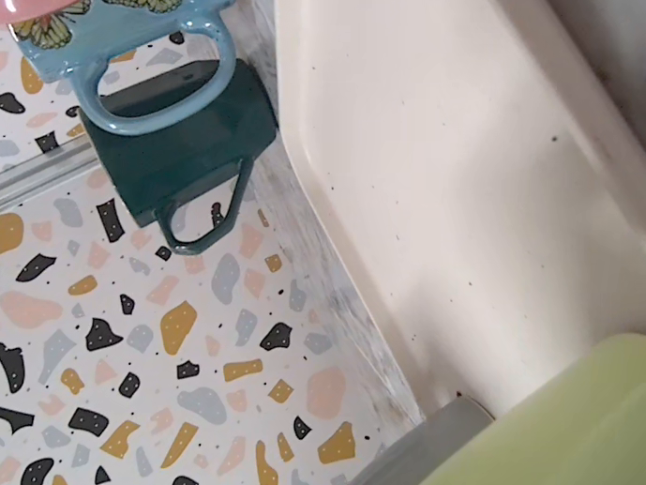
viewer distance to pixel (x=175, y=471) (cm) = 81
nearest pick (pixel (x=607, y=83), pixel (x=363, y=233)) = pixel (x=607, y=83)
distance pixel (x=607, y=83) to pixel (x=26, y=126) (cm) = 80
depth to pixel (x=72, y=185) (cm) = 88
